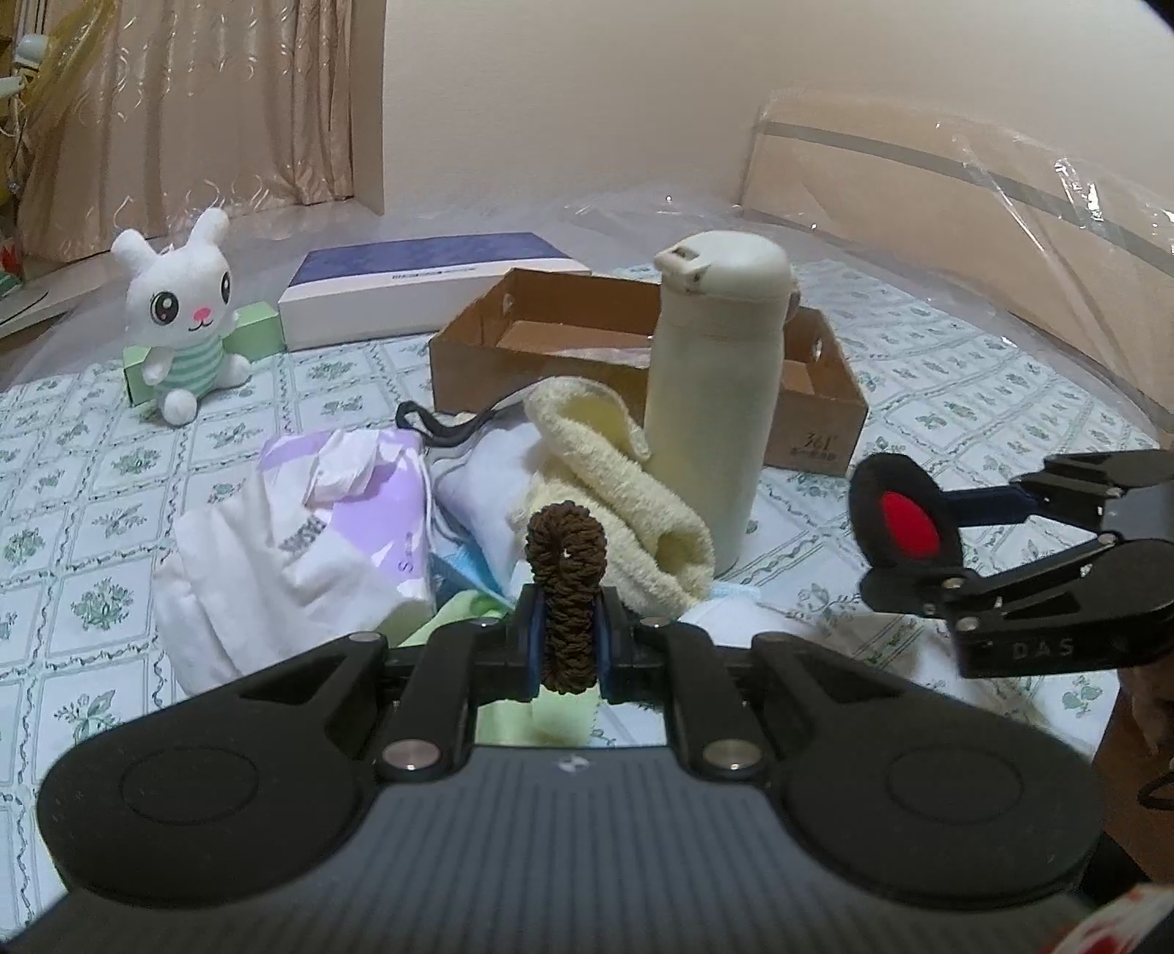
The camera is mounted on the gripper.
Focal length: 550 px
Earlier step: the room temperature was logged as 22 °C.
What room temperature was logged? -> 22 °C
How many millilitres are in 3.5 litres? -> 3,500 millilitres
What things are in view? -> A white stuffed toy, a blue-and-white box, an open cardboard box, a pale flask, a purple tissue pack, some cloths and a brown braided item in the gripper are on or above a patterned tablecloth.
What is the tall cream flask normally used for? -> It is normally used for keeping drinks hot or cold and pouring them.
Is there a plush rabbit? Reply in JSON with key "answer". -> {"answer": "yes"}
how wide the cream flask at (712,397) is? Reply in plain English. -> Around 6.4 cm across.
